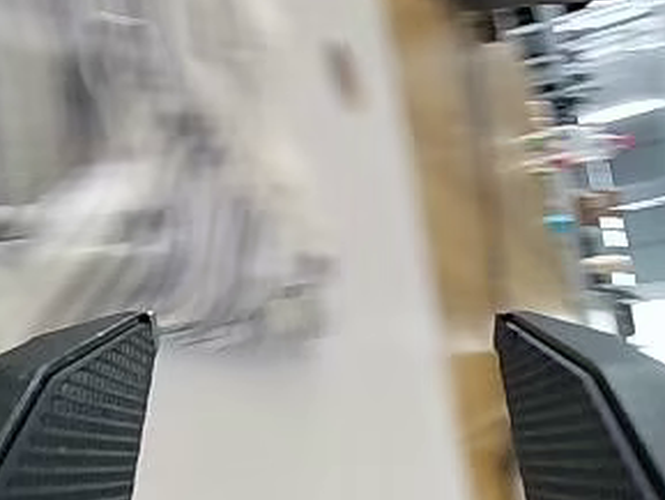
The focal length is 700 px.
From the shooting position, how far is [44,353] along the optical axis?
78mm

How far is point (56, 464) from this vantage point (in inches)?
2.81

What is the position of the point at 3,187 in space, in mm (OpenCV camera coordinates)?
(-88, -16, 189)

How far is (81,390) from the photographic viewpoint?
78 millimetres

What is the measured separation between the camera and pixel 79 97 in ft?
0.735

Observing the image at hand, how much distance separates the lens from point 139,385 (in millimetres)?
99

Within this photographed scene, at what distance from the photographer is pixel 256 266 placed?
276 millimetres

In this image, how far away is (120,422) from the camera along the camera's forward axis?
0.092 meters

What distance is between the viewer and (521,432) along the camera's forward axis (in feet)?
0.298

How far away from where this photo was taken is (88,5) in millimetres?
238
